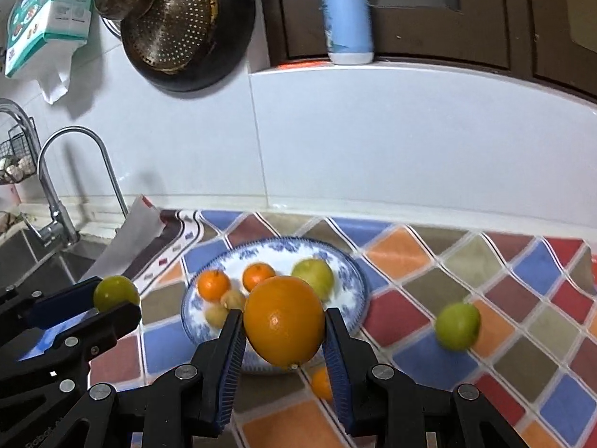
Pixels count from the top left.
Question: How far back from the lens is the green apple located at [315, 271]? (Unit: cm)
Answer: 30.9 cm

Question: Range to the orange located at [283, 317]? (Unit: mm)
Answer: 104 mm

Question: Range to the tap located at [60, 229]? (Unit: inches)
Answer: 21.0 in

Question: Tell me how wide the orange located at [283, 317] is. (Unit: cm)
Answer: 3.1 cm

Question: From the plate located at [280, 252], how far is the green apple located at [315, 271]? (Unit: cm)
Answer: 10.9 cm

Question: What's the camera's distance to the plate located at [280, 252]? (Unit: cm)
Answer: 41.0 cm

